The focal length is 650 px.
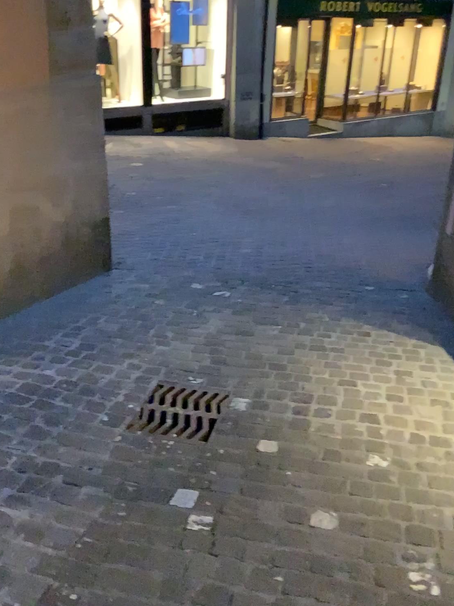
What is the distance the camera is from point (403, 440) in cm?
269

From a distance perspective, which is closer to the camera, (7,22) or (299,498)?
(299,498)

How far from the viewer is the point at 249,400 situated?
9.93ft

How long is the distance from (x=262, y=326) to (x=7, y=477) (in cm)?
194

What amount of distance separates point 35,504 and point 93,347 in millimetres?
1345

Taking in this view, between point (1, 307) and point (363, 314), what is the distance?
2.22 metres

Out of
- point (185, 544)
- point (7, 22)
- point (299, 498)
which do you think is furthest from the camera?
point (7, 22)

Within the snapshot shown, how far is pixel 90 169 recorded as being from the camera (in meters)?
4.36

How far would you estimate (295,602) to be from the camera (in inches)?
71.4

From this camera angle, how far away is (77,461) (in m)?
2.44

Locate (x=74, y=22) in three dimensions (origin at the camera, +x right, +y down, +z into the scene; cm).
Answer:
(-92, -169, 387)

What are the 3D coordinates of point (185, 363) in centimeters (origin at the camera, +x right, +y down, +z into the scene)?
(-22, 31, 336)

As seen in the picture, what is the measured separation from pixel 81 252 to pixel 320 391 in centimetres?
210

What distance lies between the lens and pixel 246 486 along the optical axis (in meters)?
2.37

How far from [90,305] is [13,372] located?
3.50ft

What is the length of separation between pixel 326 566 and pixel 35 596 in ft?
2.77

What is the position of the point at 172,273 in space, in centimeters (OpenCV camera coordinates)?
(-40, -21, 478)

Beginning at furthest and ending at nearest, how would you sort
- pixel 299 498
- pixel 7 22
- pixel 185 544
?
pixel 7 22 > pixel 299 498 > pixel 185 544

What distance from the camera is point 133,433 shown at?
8.88 ft

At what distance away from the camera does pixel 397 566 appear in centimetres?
198

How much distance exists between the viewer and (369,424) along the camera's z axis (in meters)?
2.80
